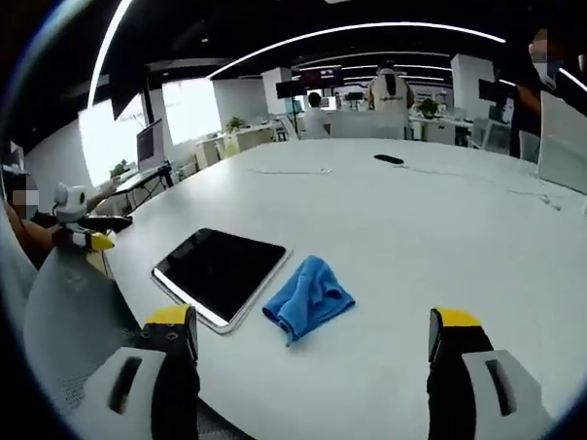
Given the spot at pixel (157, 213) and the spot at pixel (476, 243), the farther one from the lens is the spot at pixel (157, 213).
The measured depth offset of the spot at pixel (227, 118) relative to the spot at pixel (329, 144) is 397 cm.
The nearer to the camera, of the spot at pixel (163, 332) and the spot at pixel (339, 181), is the spot at pixel (163, 332).
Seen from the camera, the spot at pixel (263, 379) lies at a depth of 15 cm.
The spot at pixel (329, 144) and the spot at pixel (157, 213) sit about 86 cm from each other.
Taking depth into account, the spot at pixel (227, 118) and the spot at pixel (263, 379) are 596 cm apart.
